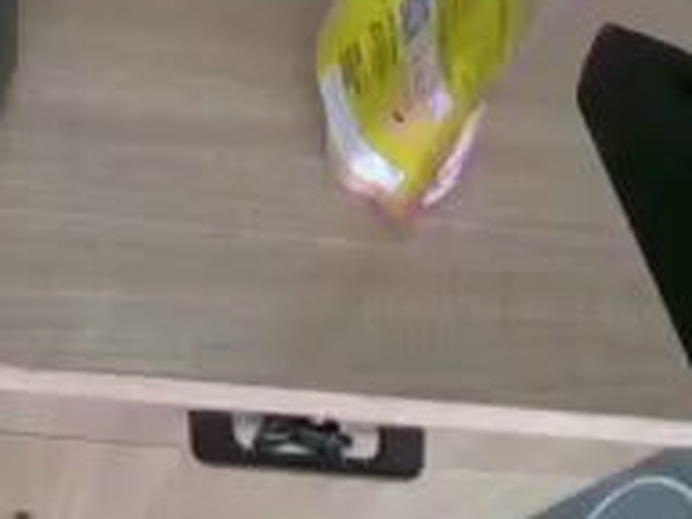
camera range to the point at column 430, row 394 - 19.3 in
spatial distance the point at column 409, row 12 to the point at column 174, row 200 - 4.8 in
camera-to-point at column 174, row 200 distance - 19.4 in
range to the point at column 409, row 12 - 17.6 in
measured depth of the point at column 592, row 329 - 20.5 in
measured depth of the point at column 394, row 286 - 19.9 in
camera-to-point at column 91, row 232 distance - 18.7 in
